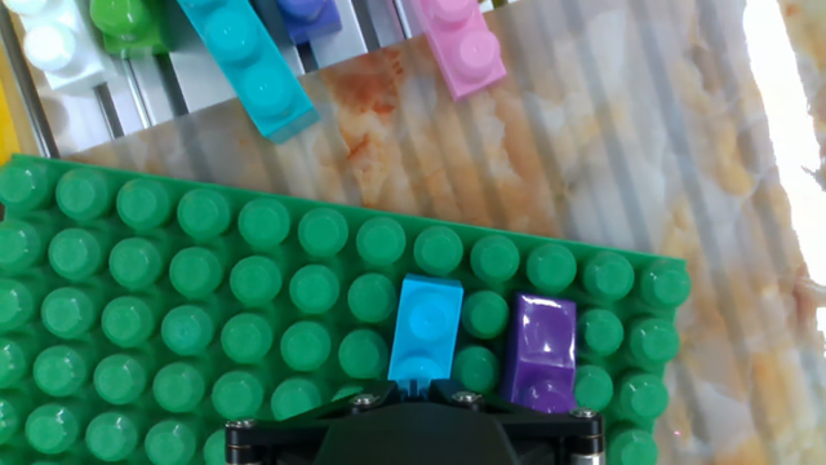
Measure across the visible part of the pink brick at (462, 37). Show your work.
True size ≈ 3.3 cm
Endpoints: (433, 51), (487, 26)
Size in pixels = √((487 - 433)² + (51 - 26)²) = 60 px
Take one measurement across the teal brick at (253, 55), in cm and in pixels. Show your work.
True size ≈ 3.1 cm
Endpoints: (224, 75), (274, 43)
Size in pixels = √((274 - 224)² + (75 - 43)²) = 59 px
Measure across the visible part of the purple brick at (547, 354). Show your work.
True size ≈ 3.5 cm
Endpoints: (508, 348), (575, 359)
Size in pixels = √((575 - 508)² + (359 - 348)²) = 68 px
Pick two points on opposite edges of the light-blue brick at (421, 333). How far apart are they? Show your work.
True size ≈ 3.0 cm
Endpoints: (396, 330), (454, 339)
Size in pixels = √((454 - 396)² + (339 - 330)²) = 59 px
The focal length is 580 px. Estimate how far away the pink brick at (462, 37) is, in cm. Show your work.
Distance = focal length · true size / size in pixels = 580 · 3.3 / 60 = 31.9 cm
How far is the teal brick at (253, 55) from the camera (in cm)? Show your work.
Distance = focal length · true size / size in pixels = 580 · 3.1 / 59 = 30.5 cm
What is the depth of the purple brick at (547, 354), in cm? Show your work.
Distance = focal length · true size / size in pixels = 580 · 3.5 / 68 = 29.9 cm
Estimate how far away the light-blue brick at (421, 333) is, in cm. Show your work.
Distance = focal length · true size / size in pixels = 580 · 3.0 / 59 = 29.5 cm
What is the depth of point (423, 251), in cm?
31.4
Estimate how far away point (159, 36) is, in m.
0.33
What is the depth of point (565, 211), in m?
0.36
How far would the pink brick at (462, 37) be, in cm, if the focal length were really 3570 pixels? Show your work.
Distance = focal length · true size / size in pixels = 3570 · 3.3 / 60 = 196.3 cm
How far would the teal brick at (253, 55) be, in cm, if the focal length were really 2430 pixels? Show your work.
Distance = focal length · true size / size in pixels = 2430 · 3.1 / 59 = 127.7 cm
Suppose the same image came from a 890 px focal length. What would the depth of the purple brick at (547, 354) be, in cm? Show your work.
Distance = focal length · true size / size in pixels = 890 · 3.5 / 68 = 45.8 cm
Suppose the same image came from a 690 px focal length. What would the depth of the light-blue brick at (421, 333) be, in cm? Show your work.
Distance = focal length · true size / size in pixels = 690 · 3.0 / 59 = 35.1 cm
